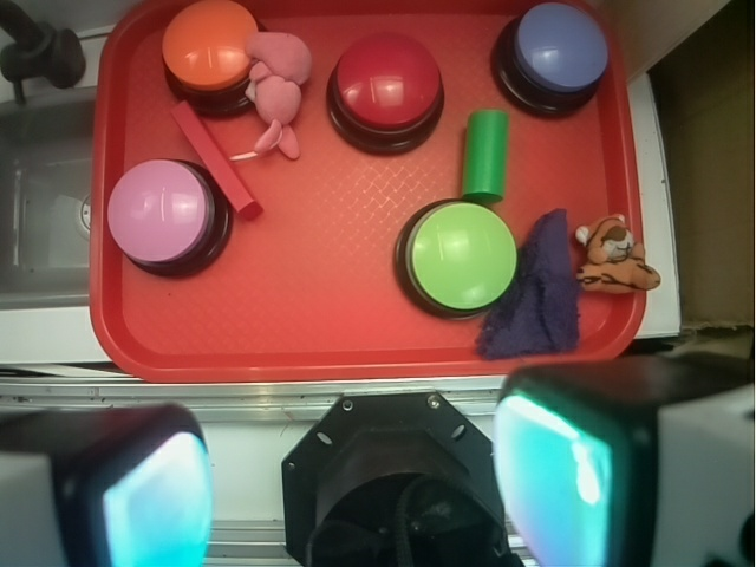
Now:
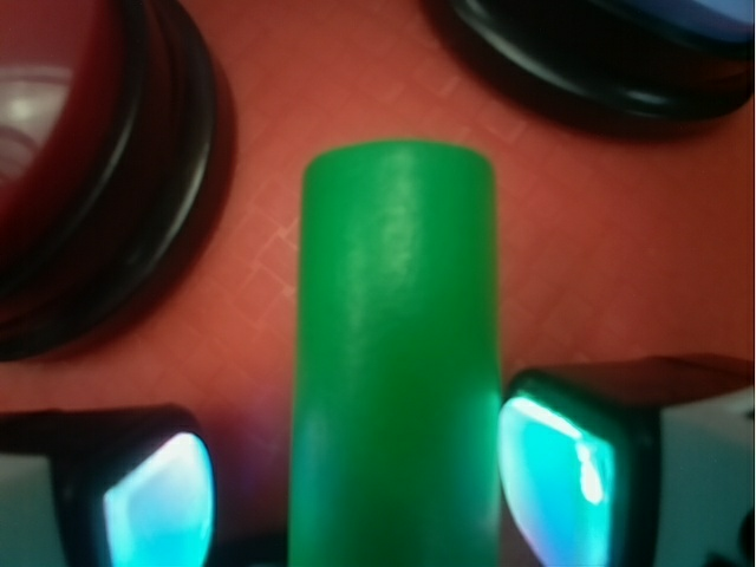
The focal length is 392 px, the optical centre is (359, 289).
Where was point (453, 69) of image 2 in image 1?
[500, 92]
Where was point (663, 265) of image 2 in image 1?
[549, 149]
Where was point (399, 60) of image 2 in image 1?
[486, 88]
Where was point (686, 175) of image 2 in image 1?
[559, 126]
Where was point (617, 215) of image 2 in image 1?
[538, 135]
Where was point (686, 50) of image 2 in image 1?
[555, 94]
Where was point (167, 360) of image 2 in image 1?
[424, 157]
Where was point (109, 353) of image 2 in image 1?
[408, 153]
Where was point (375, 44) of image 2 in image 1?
[480, 82]
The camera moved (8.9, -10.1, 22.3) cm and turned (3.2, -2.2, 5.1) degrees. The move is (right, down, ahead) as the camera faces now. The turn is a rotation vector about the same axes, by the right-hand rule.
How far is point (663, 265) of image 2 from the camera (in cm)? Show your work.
Match in image 1: (549, 149)
Lens distortion: too large to triangulate
Estimated depth: about 7.5 cm
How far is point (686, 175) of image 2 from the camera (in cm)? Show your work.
Match in image 1: (559, 126)
Lens distortion: too large to triangulate
Estimated depth: about 7.7 cm
